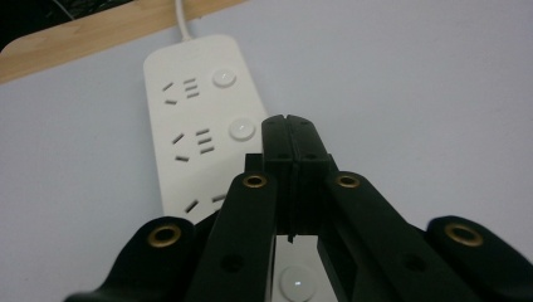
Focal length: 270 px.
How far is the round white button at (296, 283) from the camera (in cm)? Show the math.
Actual size ~ 1.4 cm
Opposite edges: (280, 283), (314, 283)
Size in pixels = 314 - 280 = 34 px
Distance = focal length * actual size / size in pixels = 270 * 1.4 / 34 = 11.1 cm
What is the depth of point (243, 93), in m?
0.17
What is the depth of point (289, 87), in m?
0.21
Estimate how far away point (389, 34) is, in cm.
23.7
